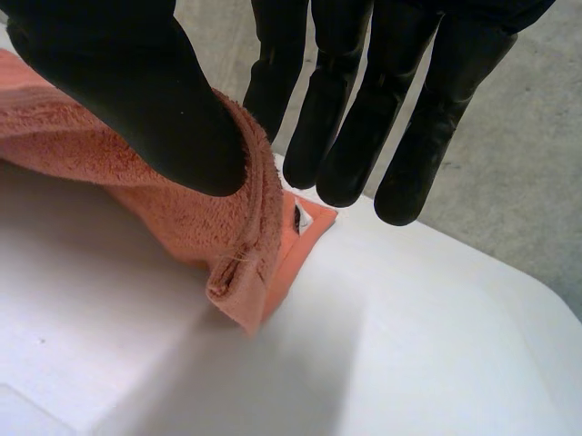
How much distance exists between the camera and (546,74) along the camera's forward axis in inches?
19.69

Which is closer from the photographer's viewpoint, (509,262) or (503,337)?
(503,337)

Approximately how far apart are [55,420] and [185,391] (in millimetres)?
52

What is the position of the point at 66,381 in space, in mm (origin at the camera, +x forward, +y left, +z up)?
(153, 96, -72)

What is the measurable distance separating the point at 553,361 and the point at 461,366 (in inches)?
5.55

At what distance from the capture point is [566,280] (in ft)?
1.870

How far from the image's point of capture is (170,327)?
20.2 cm

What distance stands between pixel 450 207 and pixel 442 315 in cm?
30.6

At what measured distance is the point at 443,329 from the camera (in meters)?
0.311

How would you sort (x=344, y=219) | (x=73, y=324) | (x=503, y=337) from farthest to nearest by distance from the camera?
(x=344, y=219) > (x=503, y=337) > (x=73, y=324)

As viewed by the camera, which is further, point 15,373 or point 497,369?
point 497,369

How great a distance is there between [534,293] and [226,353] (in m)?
0.490

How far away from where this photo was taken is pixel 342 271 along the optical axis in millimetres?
343

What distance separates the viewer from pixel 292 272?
302 millimetres

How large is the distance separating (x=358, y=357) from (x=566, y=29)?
21.05 inches

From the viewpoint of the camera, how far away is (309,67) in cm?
59.4

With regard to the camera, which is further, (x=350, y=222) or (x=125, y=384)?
(x=350, y=222)

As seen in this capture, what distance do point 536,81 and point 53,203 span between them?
0.610m

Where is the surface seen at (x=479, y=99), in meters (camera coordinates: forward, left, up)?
(0.533, -0.288, 0.174)

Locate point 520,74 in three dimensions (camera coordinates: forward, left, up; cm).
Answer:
(50.9, -33.4, 20.3)

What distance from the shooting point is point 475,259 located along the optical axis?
54.0 centimetres

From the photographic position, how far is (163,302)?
21.6 cm

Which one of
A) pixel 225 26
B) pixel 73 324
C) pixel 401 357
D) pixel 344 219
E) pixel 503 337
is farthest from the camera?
pixel 225 26
